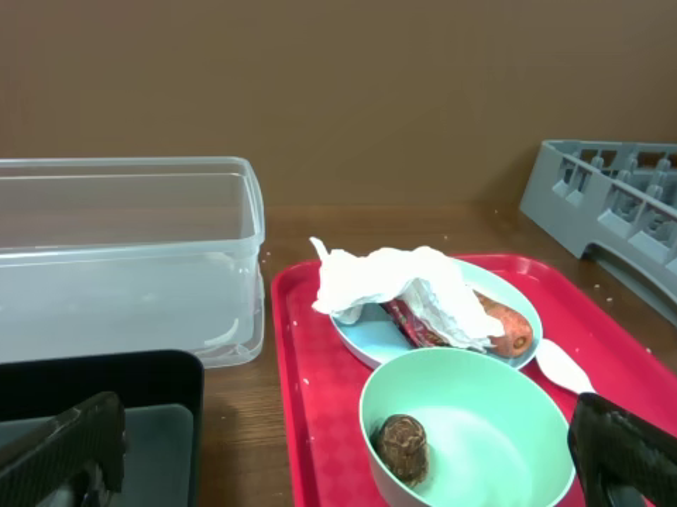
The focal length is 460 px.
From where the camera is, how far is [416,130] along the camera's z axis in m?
0.60

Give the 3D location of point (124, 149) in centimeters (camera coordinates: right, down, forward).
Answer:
(-25.6, -12.4, 55.3)

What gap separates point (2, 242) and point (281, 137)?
1.034 ft

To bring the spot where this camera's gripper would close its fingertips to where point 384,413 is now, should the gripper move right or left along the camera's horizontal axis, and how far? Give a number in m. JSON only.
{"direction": "right", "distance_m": 0.027}

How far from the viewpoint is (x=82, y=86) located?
20.11 inches

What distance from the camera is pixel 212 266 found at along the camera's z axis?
0.31 meters

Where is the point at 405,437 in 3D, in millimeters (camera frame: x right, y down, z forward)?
(39, 108, 266)

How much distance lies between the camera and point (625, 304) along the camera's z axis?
46.3 cm

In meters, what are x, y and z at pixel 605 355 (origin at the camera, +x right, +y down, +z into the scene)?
(0.230, 0.088, 0.384)

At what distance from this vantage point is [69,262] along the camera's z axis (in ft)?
0.92

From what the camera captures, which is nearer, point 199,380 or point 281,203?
point 199,380

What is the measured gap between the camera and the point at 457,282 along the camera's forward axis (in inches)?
14.09

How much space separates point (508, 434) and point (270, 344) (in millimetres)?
192

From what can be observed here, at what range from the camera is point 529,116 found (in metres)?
0.62

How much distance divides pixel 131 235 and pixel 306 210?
0.23 metres

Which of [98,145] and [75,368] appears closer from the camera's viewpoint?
[75,368]

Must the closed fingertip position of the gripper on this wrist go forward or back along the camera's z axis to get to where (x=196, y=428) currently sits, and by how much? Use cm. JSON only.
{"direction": "forward", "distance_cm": 17.1}

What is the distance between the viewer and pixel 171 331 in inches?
13.30

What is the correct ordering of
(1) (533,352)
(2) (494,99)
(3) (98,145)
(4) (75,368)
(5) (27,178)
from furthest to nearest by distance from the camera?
(2) (494,99)
(3) (98,145)
(5) (27,178)
(1) (533,352)
(4) (75,368)

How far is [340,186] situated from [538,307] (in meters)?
0.30

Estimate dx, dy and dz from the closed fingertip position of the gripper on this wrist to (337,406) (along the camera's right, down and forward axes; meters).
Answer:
(-0.002, 0.073, 0.226)

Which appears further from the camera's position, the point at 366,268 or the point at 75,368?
the point at 366,268

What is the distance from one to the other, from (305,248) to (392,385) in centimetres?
25.1

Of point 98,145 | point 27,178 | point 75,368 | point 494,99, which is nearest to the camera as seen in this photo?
point 75,368

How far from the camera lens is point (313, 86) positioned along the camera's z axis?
55.4 centimetres

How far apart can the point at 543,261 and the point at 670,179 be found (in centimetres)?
30.7

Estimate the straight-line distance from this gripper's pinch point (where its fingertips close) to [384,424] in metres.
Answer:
0.20
